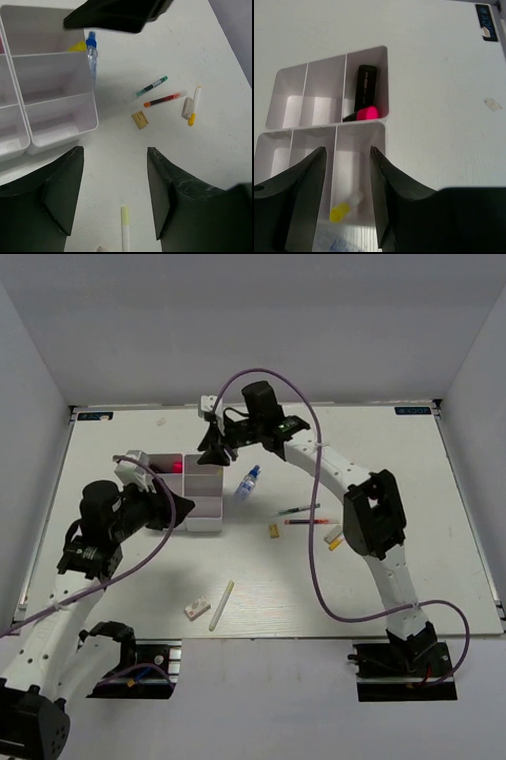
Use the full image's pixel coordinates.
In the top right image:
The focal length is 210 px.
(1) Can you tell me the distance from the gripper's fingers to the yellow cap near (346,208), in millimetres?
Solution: 80
